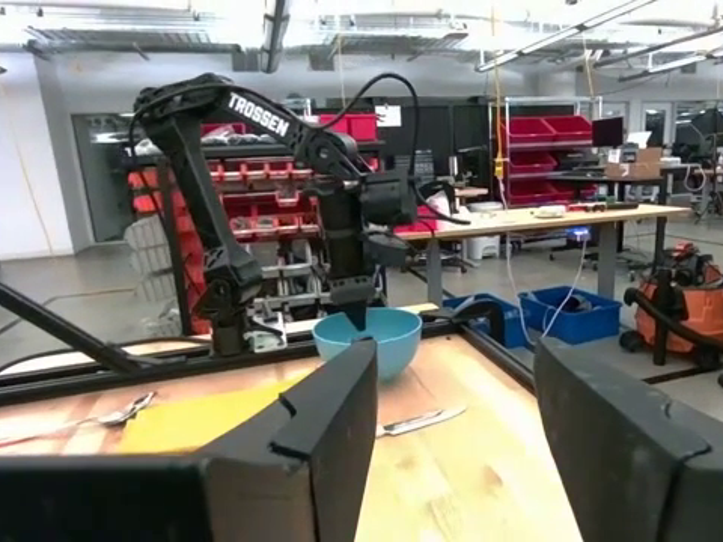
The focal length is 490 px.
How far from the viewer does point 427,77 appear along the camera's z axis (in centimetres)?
536.8

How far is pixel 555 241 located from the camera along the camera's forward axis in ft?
16.588

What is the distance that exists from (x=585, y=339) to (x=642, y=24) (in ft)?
13.458

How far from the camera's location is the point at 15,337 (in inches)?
142.09

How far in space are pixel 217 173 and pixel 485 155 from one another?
3209 mm

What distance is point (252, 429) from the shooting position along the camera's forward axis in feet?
0.216

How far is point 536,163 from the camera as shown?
4.895 metres

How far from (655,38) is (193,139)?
6103 millimetres

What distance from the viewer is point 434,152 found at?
4974 mm

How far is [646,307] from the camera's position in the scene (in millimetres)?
2434

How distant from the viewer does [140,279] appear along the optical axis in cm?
276.8

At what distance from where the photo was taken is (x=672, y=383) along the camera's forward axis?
2216 millimetres

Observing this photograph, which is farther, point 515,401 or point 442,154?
point 442,154

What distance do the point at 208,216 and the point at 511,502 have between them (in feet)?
1.780

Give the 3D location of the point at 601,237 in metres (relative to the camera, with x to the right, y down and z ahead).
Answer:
(1.562, -0.220, 3.017)

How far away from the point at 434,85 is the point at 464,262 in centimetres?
212.1

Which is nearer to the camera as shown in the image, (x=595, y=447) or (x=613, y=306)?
(x=595, y=447)

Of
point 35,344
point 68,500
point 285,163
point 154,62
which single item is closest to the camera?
point 68,500

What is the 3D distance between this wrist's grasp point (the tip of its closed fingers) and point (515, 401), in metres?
0.512

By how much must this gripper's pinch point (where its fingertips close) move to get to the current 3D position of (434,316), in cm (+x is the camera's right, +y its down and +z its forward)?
(10.9, 6.1, 73.6)

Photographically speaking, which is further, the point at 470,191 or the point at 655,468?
the point at 470,191

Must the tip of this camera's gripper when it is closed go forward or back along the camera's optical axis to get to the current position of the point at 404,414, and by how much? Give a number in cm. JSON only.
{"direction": "forward", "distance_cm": 46.3}

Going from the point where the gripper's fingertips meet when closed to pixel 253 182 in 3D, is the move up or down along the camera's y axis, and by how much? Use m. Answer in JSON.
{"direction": "up", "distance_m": 0.439}

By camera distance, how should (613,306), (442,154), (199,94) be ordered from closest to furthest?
(199,94)
(613,306)
(442,154)

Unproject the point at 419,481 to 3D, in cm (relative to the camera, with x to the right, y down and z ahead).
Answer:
(5.5, 19.6, 44.9)

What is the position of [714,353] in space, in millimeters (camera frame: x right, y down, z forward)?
(1828, 425, 2334)

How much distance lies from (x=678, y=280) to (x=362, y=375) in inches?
111.39
